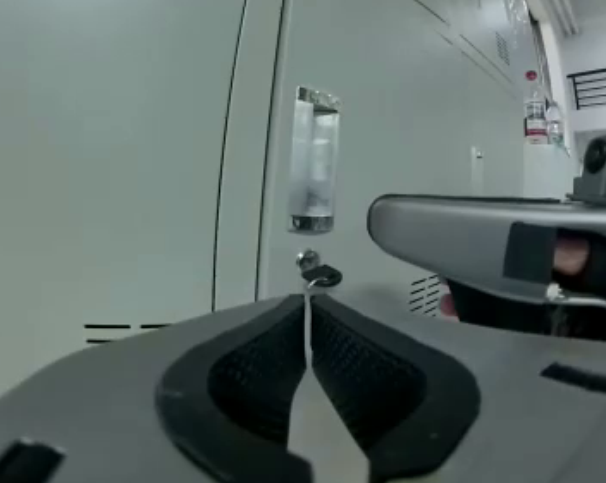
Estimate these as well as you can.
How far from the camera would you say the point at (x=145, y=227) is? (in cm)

~14.6cm

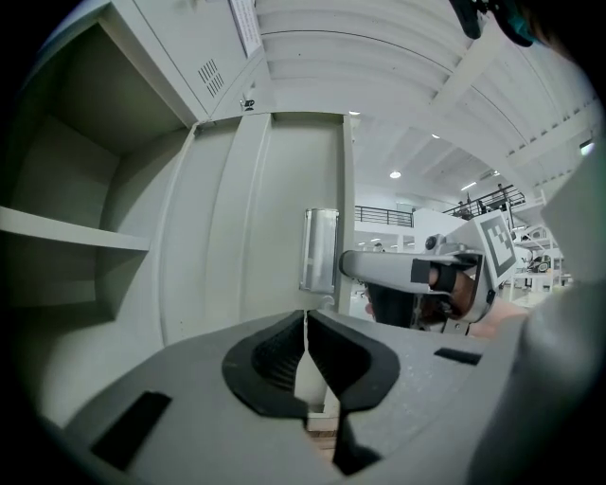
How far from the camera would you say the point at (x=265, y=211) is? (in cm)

~15.9cm

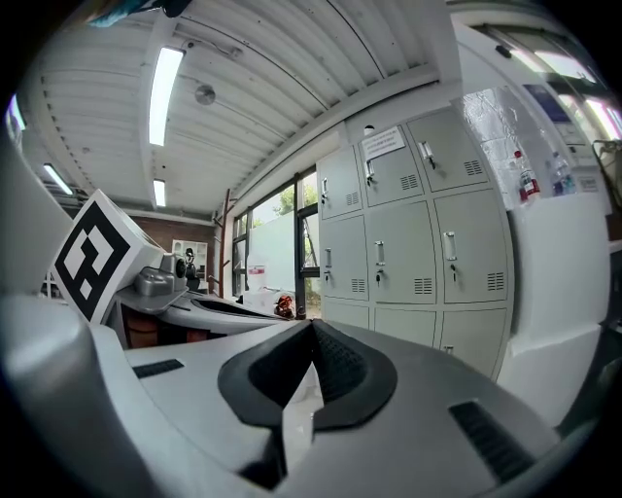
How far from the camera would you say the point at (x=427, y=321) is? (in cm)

~46.4cm

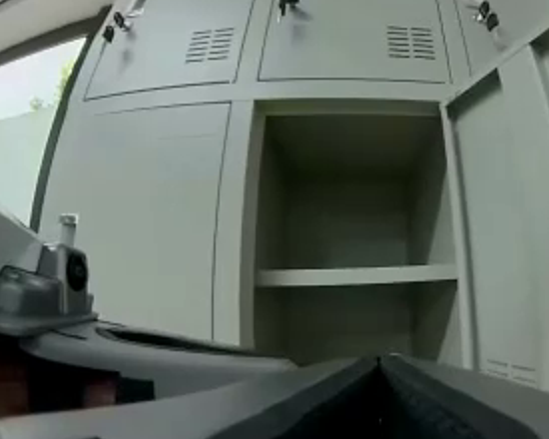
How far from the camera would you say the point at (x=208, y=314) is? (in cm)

~33.8cm

